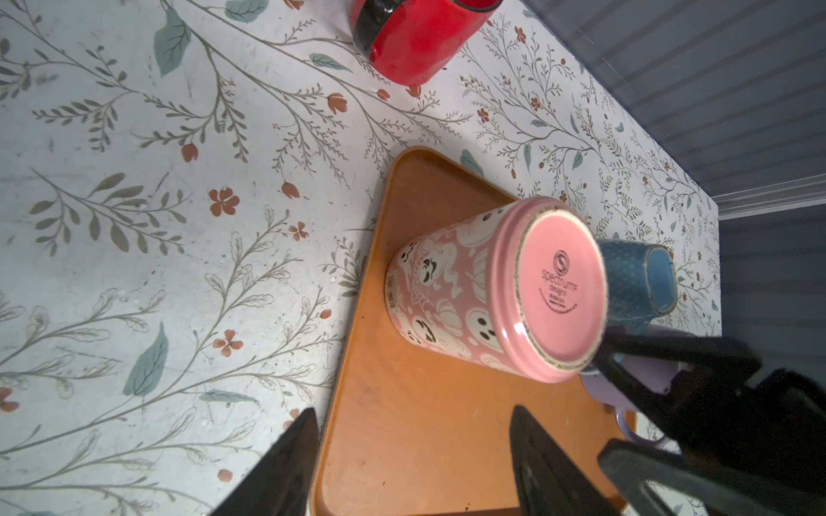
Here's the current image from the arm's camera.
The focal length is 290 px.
In the left-right direction, the blue mug @ (x=639, y=281) is displaced from the claw by 16.6 cm to the right.
The lilac mug @ (x=597, y=394) lies to the gripper's right.
The axial distance from the jaws to the blue mug @ (x=639, y=281) is 11.7 cm.
The camera is separated from the lilac mug @ (x=597, y=394) by 31.6 cm.
